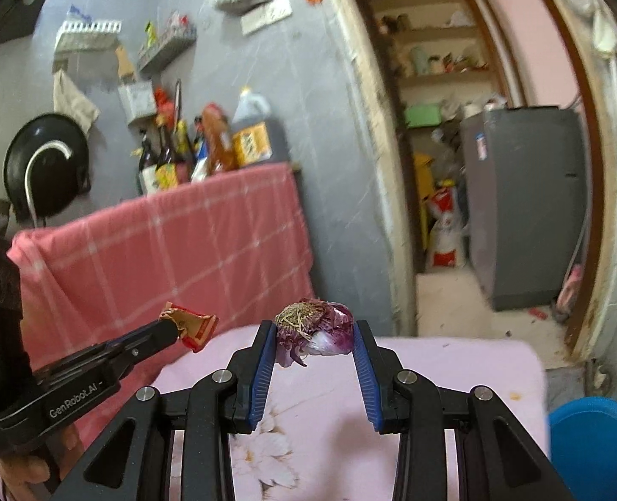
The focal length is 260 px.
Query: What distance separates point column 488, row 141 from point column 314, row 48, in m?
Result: 0.678
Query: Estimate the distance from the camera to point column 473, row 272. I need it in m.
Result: 1.285
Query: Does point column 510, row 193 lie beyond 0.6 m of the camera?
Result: yes
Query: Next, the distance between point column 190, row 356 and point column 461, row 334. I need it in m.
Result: 0.995
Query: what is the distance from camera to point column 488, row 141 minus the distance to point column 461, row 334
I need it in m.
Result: -0.174
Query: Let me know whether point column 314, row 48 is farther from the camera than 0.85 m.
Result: no
